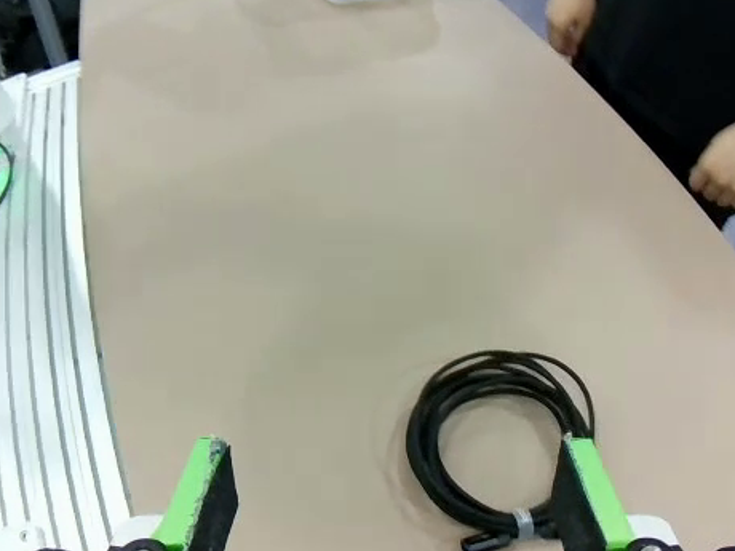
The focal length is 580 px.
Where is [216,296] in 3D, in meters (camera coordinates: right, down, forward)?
(-0.127, 0.017, 0.473)

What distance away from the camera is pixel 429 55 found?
2.250 ft

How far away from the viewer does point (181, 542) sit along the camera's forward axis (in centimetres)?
9.4

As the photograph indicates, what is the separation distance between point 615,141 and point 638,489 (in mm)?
394

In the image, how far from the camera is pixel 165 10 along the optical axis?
75.9cm

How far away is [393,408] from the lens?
41.9 cm

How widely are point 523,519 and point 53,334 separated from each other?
1.804 ft

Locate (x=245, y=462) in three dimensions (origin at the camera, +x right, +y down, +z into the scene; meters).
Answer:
(-0.088, 0.133, 0.393)

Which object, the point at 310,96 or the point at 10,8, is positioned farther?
the point at 10,8

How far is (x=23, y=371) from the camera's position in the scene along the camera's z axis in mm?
582

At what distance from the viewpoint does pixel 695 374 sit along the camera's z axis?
17.20 inches

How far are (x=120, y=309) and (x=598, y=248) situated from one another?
0.434 metres

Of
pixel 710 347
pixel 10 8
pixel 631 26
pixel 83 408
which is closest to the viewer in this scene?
pixel 710 347

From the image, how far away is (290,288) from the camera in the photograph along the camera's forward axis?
47.8 centimetres

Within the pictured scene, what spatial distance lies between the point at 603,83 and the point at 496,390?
1.834 ft

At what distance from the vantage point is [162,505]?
0.370m

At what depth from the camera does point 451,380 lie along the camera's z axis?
1.371 feet

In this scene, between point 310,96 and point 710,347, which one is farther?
point 310,96

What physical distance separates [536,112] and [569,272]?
228 mm

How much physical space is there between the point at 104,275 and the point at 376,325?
0.815ft

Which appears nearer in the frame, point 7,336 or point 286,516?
point 286,516

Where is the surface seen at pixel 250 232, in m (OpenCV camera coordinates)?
(-0.106, -0.039, 0.513)

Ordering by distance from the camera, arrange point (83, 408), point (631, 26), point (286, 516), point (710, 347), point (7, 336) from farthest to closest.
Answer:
point (631, 26), point (7, 336), point (83, 408), point (710, 347), point (286, 516)
